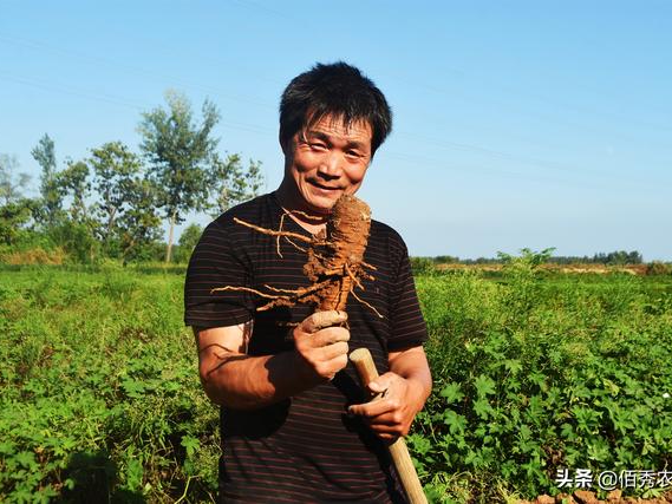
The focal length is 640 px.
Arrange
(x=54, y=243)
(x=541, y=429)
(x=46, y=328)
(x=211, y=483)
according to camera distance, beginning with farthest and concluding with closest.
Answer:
(x=54, y=243) > (x=46, y=328) > (x=541, y=429) > (x=211, y=483)

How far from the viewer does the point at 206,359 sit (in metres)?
1.47

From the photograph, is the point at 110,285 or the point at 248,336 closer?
the point at 248,336

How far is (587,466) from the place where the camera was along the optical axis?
155 inches

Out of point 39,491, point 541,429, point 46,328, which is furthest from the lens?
point 46,328

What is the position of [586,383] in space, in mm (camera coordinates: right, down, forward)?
(1657, 868, 4253)

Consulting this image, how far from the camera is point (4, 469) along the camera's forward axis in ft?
9.54

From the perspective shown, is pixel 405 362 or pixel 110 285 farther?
pixel 110 285

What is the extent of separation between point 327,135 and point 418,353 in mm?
647

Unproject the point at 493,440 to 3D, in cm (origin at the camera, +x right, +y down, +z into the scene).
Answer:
(96, 115, 392)

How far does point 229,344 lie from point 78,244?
28747 mm

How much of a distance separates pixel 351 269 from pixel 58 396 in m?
3.06

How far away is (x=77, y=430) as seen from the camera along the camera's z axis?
3.33 meters

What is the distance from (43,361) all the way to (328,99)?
5.31m

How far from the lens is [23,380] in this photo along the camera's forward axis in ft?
17.8

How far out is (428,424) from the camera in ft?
13.4

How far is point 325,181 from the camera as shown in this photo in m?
1.63

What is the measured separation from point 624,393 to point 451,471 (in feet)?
4.32

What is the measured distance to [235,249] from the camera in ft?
5.06

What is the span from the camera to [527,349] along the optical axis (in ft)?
14.1

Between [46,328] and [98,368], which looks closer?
[98,368]

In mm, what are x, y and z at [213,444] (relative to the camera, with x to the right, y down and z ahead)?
(-671, 1052, 3498)

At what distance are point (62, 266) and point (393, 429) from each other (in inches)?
755
